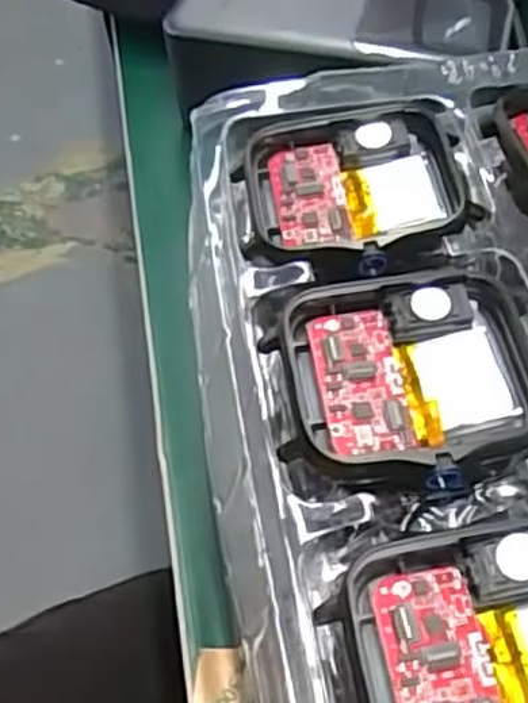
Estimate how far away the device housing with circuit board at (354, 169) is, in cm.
17.7
